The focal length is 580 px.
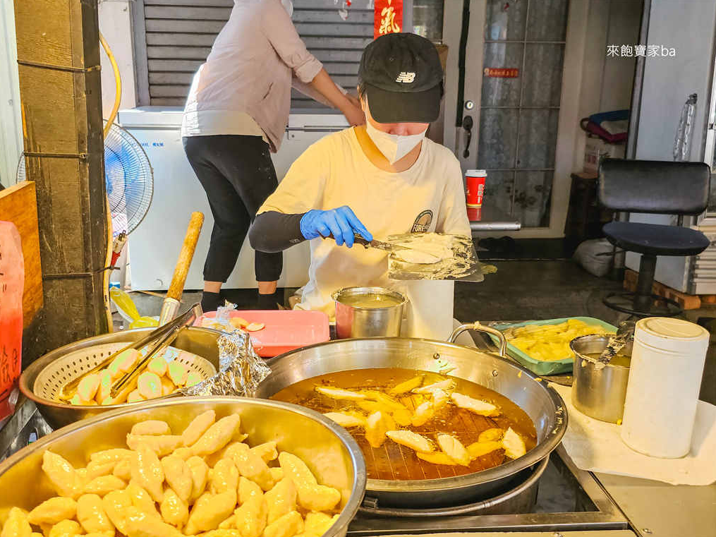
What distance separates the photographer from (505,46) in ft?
17.5

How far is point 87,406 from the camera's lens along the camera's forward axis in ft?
2.99

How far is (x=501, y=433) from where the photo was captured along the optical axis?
1.14 metres

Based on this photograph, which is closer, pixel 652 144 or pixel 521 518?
pixel 521 518

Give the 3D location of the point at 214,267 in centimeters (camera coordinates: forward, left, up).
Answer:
(391, 97, 1)

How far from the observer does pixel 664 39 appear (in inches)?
178

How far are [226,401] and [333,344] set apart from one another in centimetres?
48

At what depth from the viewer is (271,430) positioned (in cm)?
89

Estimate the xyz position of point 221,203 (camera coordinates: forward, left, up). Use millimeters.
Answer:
(3831, 901, 427)

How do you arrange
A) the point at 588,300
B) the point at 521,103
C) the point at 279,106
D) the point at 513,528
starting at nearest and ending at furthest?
the point at 513,528
the point at 279,106
the point at 588,300
the point at 521,103

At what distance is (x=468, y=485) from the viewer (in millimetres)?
862

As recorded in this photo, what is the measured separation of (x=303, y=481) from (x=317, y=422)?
0.08 meters

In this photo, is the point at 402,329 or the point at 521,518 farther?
the point at 402,329

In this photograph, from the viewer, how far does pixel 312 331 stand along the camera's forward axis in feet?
4.90

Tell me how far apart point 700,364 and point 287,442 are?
798 millimetres

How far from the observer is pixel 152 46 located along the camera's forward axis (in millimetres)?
4404

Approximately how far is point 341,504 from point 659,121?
4.73 meters

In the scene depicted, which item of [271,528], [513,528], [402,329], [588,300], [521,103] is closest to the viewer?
[271,528]

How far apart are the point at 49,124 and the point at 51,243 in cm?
25

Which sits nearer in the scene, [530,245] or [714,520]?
[714,520]

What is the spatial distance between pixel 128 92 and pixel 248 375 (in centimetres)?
391

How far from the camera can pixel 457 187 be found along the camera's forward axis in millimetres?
2140

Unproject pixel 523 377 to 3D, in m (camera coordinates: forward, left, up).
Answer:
(1.23, -0.35, -0.23)
